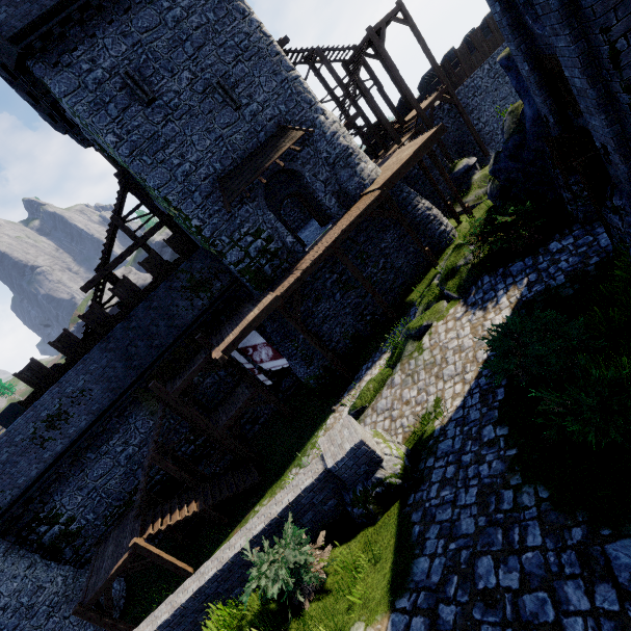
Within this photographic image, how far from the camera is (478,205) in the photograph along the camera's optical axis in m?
22.8

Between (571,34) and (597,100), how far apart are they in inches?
43.7

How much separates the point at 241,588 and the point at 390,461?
4624mm

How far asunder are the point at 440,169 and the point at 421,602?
735 inches

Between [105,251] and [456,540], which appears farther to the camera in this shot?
[105,251]

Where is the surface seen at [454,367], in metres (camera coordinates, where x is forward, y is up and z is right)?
(9.82, -1.54, 4.14)

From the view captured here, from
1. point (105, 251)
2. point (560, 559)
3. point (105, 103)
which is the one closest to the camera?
point (560, 559)

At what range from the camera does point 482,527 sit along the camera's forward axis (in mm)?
5129

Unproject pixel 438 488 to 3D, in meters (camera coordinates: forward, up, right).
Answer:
(6.64, -3.44, 2.46)

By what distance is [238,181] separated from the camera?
16.8m

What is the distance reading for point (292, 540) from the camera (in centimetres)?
623

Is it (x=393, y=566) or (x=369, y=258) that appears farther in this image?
(x=369, y=258)

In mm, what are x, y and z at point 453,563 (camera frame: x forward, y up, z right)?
(4906, -3661, 2045)

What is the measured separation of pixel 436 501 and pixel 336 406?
10160 millimetres

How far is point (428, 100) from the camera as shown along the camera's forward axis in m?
24.2

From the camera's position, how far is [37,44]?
1367cm

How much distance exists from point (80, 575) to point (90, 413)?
819cm

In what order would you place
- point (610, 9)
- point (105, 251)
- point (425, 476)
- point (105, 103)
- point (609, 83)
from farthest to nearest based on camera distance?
point (105, 251) > point (105, 103) > point (425, 476) > point (609, 83) > point (610, 9)

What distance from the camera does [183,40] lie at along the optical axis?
51.2 ft

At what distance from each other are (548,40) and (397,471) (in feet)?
31.6

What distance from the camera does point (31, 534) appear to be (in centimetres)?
1732

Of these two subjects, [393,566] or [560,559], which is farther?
[393,566]

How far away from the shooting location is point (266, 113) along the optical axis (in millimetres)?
17250
